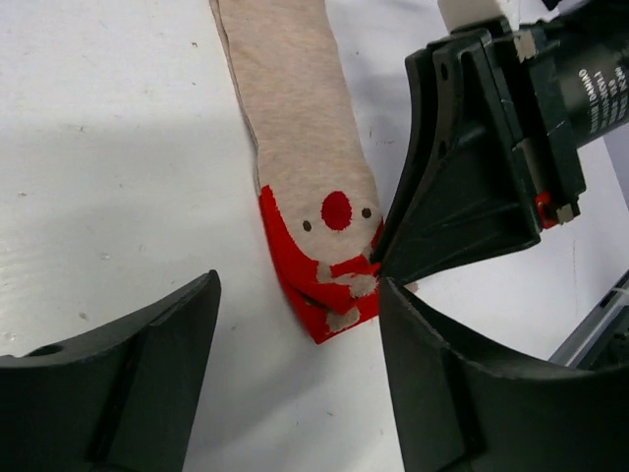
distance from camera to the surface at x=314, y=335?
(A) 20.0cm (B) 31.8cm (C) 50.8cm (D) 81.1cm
A
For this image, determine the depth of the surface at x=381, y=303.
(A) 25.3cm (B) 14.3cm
B
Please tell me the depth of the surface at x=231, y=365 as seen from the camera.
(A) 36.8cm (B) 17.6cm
B
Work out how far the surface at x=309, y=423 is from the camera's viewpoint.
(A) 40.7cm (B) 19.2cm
B
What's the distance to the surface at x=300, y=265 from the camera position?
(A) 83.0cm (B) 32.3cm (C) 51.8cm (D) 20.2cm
D
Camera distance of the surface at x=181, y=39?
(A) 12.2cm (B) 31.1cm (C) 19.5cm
C
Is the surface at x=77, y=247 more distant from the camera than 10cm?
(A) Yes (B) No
A
